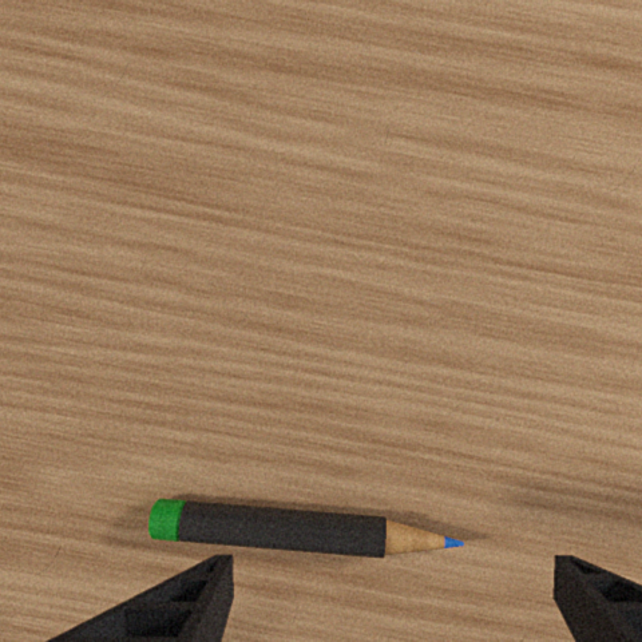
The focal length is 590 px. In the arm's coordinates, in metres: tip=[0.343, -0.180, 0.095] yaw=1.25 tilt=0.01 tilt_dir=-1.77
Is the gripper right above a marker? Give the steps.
Marker: pixel (288, 530)
Spot straight below the gripper: (381, 484)
Offset right in the image ≈ -0.028 m
Offset up in the image ≈ -0.010 m
Image right, in the arm's axes = (cos(yaw), sin(yaw)) = (cos(1.25), sin(1.25)) = (0.315, 0.949)
Image up, in the arm's axes = (-sin(yaw), cos(yaw)) = (-0.949, 0.315)
Move = offset right × image right + offset up × image up = -0.028 × (0.315, 0.949) + (-0.010) × (-0.949, 0.315) = (0.001, -0.030) m
Goal = tip + move = (0.343, -0.180) + (0.001, -0.030) = (0.344, -0.210) m
Distance to move = √(0.001² + (-0.030)²) = 0.030 m
Lined up (within 0.02 m)? 0.030 ≥ 0.02, so no
